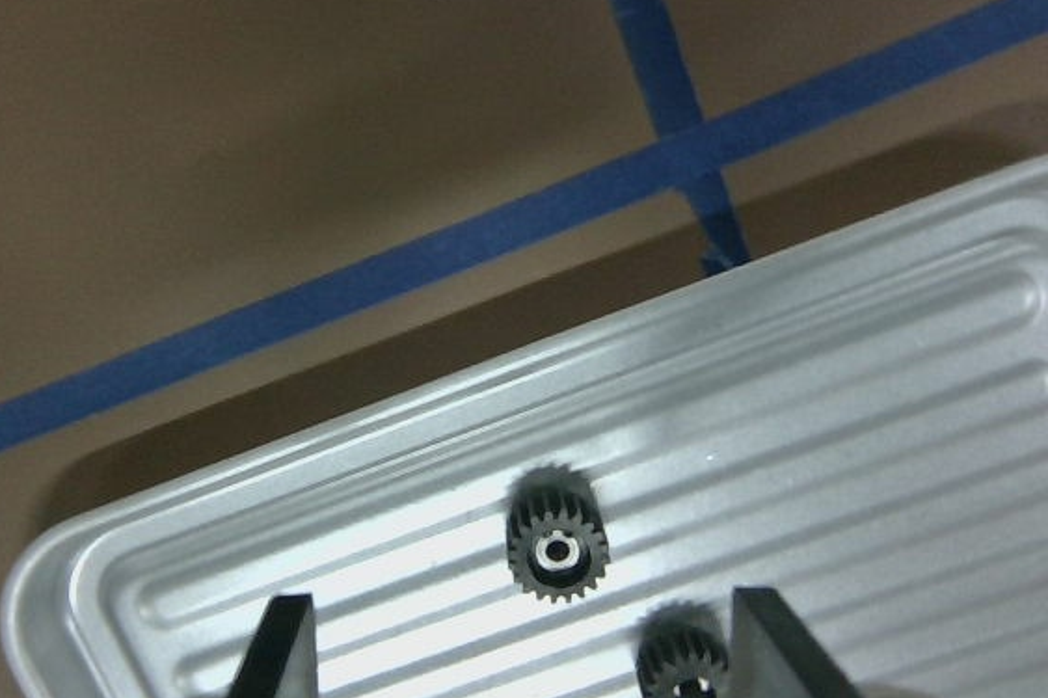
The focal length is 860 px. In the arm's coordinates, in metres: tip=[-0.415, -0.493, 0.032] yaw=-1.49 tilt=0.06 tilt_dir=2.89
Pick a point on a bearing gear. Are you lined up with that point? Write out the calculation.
Bearing gear: pixel (557, 548)
Where the gripper would land: (516, 580)
Offset right in the picture ~ 0.009 m
Offset up in the picture ~ 0.005 m
Picture right, in the arm's axes = (cos(yaw), sin(yaw)) = (cos(-1.49), sin(-1.49)) = (0.081, -0.997)
Picture up, in the arm's axes = (-sin(yaw), cos(yaw)) = (0.997, 0.081)
Move = offset right * picture right + offset up * picture up = 0.009 * (0.081, -0.997) + 0.005 * (0.997, 0.081) = (0.006, -0.009) m
New position = tip + move = (-0.415, -0.493) + (0.006, -0.009) = (-0.409, -0.502) m
Distance to move = sqrt(0.006**2 + (-0.009)**2) = 0.011 m
Lined up (within 0.02 m)? 0.011 < 0.02, so yes
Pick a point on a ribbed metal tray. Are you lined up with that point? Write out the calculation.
Ribbed metal tray: pixel (814, 425)
Where the gripper would land: (516, 580)
Offset right in the picture ~ 0.065 m
Offset up in the picture ~ 0.031 m
Picture right, in the arm's axes = (cos(yaw), sin(yaw)) = (cos(-1.49), sin(-1.49)) = (0.081, -0.997)
Picture up, in the arm's axes = (-sin(yaw), cos(yaw)) = (0.997, 0.081)
Move = offset right * picture right + offset up * picture up = 0.065 * (0.081, -0.997) + 0.031 * (0.997, 0.081) = (0.036, -0.062) m
New position = tip + move = (-0.415, -0.493) + (0.036, -0.062) = (-0.379, -0.555) m
Distance to move = sqrt(0.036**2 + (-0.062)**2) = 0.072 m
Lined up (within 0.02 m)? 0.072 >= 0.02, so no
